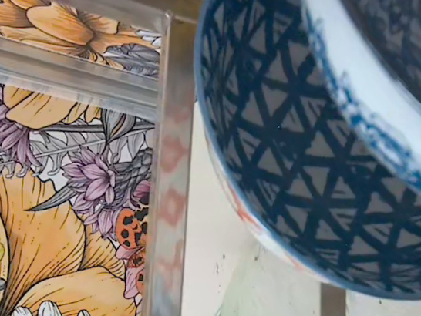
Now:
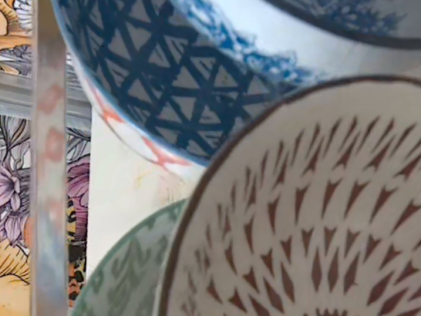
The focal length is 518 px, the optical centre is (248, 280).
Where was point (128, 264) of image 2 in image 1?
out of view
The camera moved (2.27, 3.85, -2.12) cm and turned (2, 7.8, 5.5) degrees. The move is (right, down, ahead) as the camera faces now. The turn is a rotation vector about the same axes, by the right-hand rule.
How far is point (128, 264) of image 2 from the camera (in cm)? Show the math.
In image 1: out of view, so can't triangulate
Depth ≈ 15.6 cm
